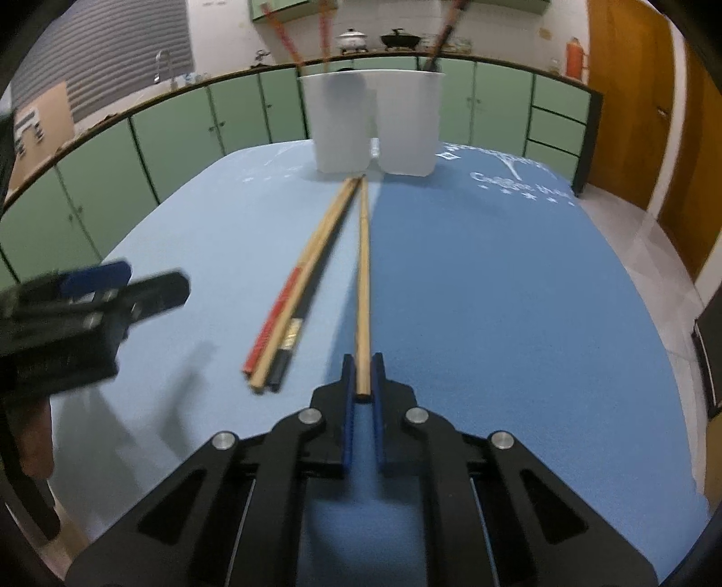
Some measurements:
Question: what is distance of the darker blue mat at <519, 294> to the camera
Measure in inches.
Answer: approx. 6.3 inches

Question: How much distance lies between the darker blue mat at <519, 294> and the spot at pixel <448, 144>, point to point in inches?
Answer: approx. 12.9 inches

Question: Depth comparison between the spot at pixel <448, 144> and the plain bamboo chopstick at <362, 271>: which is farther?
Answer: the spot at pixel <448, 144>

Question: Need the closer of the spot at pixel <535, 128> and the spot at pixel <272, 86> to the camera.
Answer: the spot at pixel <535, 128>

